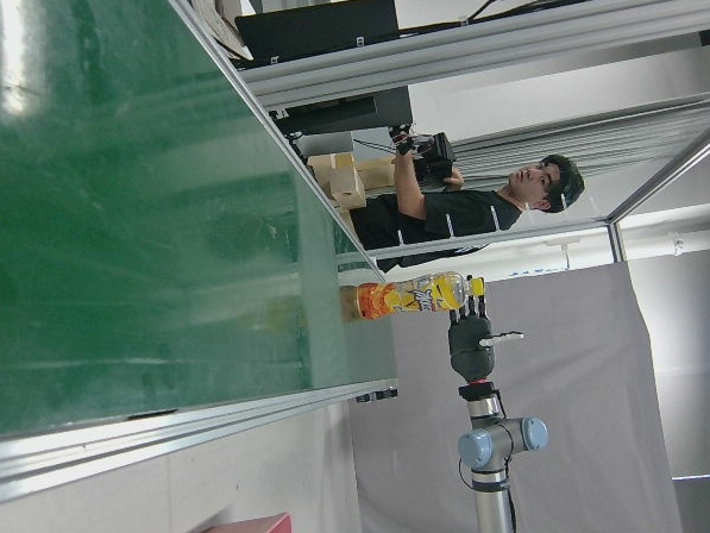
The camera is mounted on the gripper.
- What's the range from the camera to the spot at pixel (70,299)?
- 7.9 in
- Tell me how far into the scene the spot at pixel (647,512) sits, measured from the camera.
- 60.9 in
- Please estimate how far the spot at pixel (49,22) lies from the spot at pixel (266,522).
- 25.7 in
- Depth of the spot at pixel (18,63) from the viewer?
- 7.4 in
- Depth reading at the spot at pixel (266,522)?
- 27.8 in
